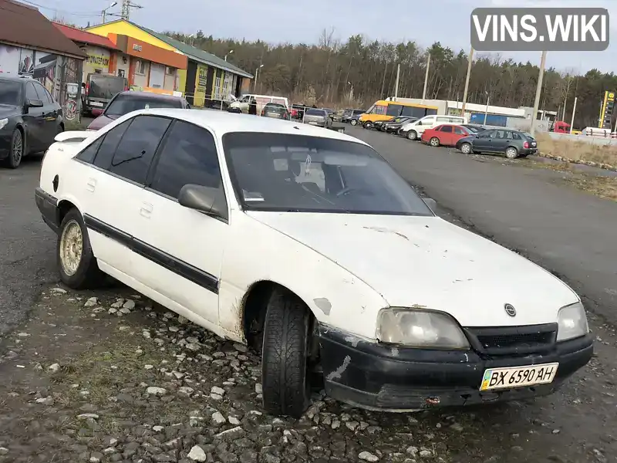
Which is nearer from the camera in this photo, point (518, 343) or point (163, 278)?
point (518, 343)

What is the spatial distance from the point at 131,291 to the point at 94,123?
23.2ft

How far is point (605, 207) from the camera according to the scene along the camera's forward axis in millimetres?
14898

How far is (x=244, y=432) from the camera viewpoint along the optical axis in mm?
3174

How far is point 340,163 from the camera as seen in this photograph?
4.46 m

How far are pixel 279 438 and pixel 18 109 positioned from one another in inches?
395

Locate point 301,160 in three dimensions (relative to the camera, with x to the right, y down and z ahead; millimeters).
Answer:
(-49, -481, 4234)

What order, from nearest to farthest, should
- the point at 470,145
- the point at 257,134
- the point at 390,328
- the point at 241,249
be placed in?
the point at 390,328 → the point at 241,249 → the point at 257,134 → the point at 470,145

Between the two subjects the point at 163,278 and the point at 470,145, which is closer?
the point at 163,278

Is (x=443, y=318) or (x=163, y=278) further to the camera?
(x=163, y=278)

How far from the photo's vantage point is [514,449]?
3285mm

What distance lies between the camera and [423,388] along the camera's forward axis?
2875mm

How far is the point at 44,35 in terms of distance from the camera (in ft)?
80.5

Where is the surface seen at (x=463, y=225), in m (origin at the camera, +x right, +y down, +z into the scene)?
(2.62, -0.10, 10.57)

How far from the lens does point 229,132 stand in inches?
164

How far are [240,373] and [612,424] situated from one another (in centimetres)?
225

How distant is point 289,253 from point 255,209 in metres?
0.53

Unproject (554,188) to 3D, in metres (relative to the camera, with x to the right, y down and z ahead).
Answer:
(7.25, -1.26, 18.47)

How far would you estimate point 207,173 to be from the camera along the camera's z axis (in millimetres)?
4004

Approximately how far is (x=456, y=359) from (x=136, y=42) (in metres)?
42.7

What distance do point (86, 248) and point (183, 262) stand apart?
1317 millimetres

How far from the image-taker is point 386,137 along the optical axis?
1747 inches

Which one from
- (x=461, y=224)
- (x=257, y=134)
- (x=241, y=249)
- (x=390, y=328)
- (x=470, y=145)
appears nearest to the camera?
(x=390, y=328)
